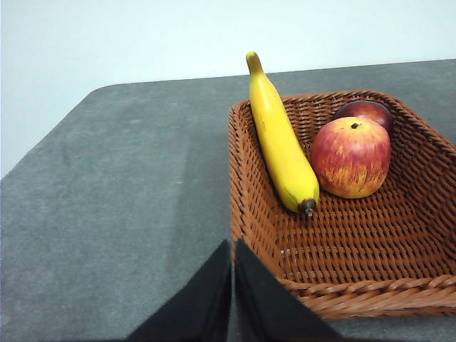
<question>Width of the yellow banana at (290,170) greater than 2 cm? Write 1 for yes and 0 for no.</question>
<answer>1</answer>
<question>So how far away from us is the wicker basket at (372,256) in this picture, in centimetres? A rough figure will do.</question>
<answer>~25 cm.</answer>
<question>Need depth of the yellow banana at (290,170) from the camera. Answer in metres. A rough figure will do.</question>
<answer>~0.28 m.</answer>
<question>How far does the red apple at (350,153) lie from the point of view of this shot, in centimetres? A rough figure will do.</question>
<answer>~28 cm.</answer>
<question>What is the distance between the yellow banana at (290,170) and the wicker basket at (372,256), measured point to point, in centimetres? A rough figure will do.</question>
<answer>~9 cm.</answer>
